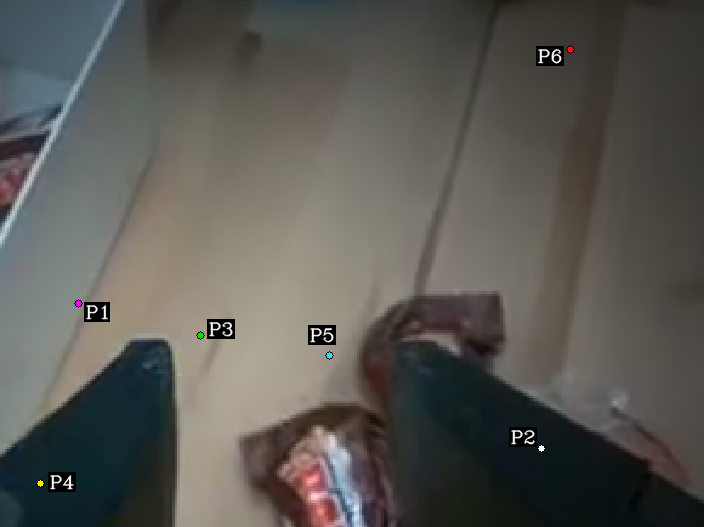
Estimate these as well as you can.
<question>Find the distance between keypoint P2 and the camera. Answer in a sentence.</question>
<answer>The camera is separated from keypoint P2 by 0.083 metres.</answer>
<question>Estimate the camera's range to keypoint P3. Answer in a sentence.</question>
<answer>In this image, the depth of keypoint P3 is roughly 0.320 metres.</answer>
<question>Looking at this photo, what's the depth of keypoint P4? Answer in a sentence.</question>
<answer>From where the picture was taken, keypoint P4 is about 0.071 metres away.</answer>
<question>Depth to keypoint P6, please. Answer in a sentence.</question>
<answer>In camera coordinates, keypoint P6 has a depth of 0.377 metres.</answer>
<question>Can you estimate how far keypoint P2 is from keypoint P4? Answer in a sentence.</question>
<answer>In the real scene, keypoint P4 and keypoint P2 are separated by 0.038 metres, point to point.</answer>
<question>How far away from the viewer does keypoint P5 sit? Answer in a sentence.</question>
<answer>From the viewpoint of this photo, keypoint P5 is 0.317 metres away.</answer>
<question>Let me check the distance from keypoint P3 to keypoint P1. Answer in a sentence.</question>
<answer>The real-world distance between keypoint P3 and keypoint P1 is approximately 0.039 metres.</answer>
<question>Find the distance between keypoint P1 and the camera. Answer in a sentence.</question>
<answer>The camera sees keypoint P1 at a depth of 0.315 metres.</answer>
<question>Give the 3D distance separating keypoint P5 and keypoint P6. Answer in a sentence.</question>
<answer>The real-world distance between keypoint P5 and keypoint P6 is approximately 0.144 metres.</answer>
